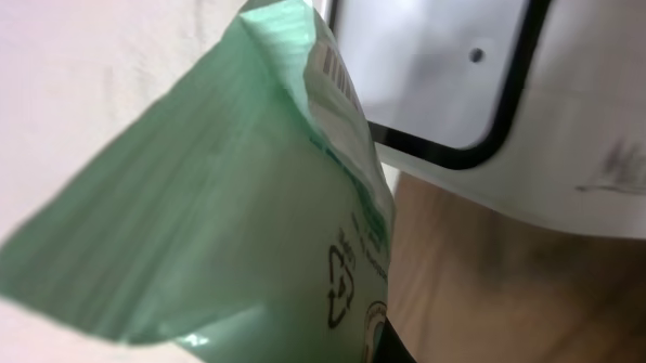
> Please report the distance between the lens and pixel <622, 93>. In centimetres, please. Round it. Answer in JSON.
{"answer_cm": 8}
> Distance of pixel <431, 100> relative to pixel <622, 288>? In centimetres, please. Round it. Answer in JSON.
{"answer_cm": 9}
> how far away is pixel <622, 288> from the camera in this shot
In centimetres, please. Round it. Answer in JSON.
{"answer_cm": 12}
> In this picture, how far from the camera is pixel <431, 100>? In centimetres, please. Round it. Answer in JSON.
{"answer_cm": 11}
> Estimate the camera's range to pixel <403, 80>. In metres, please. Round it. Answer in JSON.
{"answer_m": 0.12}
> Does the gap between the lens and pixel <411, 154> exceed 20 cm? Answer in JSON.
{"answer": false}
